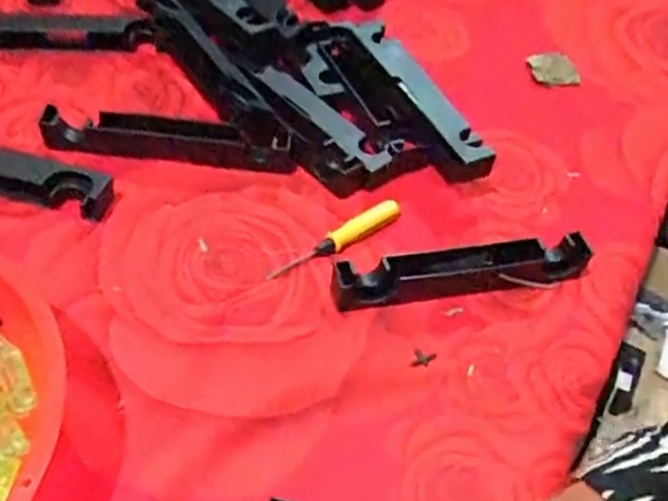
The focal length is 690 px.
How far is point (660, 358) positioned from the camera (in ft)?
2.870

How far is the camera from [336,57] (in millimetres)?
647

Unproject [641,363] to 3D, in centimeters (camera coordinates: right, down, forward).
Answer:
(37.9, 13.9, 85.1)

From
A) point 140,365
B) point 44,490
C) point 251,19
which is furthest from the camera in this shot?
point 251,19

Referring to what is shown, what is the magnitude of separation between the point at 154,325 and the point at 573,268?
318mm

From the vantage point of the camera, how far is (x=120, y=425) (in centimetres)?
40.4

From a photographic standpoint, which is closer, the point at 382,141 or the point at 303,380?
the point at 303,380

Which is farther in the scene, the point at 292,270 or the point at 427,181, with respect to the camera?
the point at 427,181

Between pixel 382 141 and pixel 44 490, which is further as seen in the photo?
pixel 382 141

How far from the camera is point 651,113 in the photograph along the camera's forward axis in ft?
2.473

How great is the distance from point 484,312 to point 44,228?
1.082 feet

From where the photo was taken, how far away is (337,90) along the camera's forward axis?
0.625 m

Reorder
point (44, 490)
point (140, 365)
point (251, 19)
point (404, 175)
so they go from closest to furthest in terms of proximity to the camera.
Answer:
point (44, 490)
point (140, 365)
point (404, 175)
point (251, 19)

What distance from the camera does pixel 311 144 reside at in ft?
1.892

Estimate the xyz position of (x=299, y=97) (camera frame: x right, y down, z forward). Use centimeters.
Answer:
(-3.0, -13.6, 61.3)

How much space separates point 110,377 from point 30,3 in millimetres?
457

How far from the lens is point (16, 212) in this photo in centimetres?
51.5

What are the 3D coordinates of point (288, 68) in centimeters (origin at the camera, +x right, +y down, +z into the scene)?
(-4.2, -16.7, 63.4)

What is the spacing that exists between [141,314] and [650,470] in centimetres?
31.7

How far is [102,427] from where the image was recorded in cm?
40.3

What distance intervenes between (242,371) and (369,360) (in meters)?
0.085

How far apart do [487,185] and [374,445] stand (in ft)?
0.912

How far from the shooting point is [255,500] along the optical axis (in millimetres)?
382
